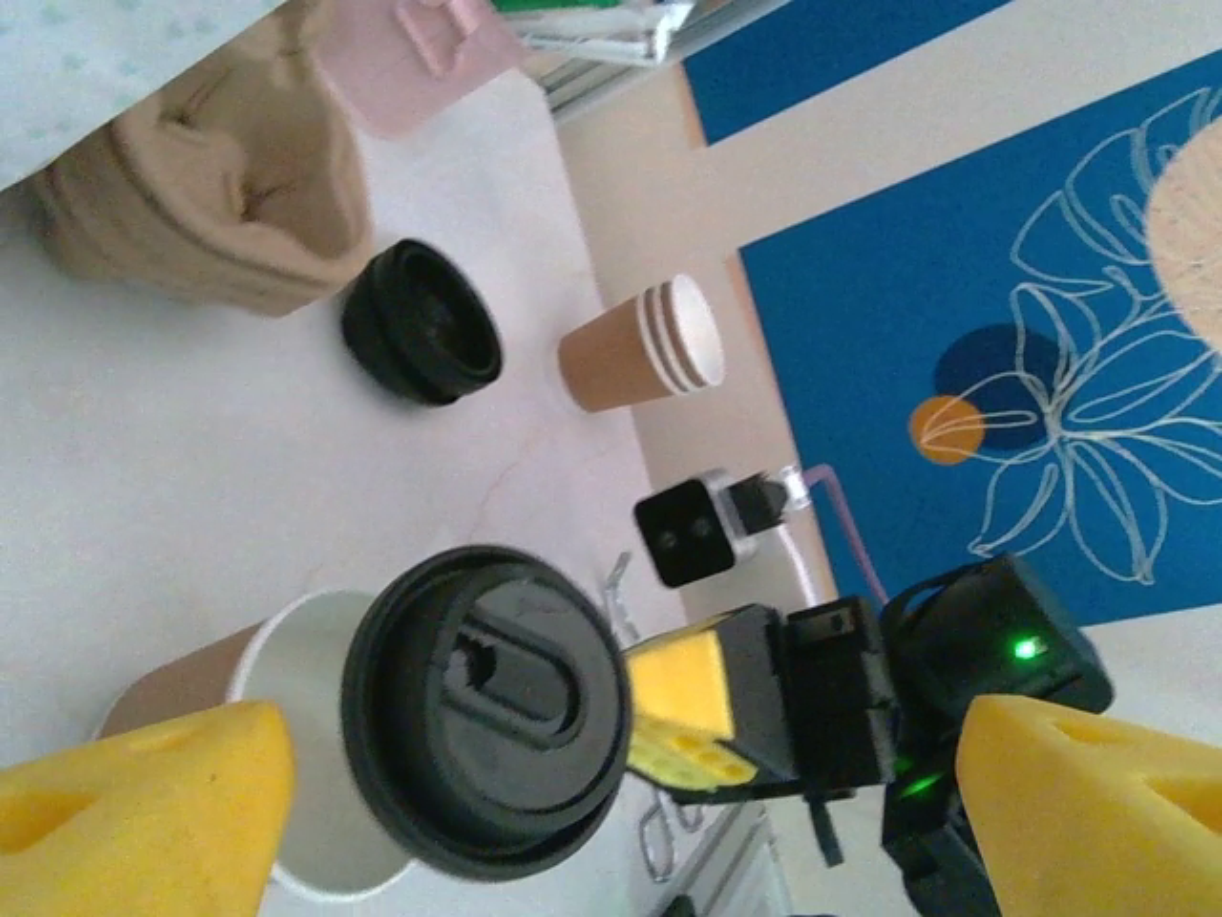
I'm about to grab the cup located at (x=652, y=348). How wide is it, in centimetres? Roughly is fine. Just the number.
7
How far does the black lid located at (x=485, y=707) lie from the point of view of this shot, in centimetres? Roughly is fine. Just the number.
19
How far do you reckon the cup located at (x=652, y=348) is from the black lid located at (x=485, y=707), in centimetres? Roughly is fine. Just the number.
38
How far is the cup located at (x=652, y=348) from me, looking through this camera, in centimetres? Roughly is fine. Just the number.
54
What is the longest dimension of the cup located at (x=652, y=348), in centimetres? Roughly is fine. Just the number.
13
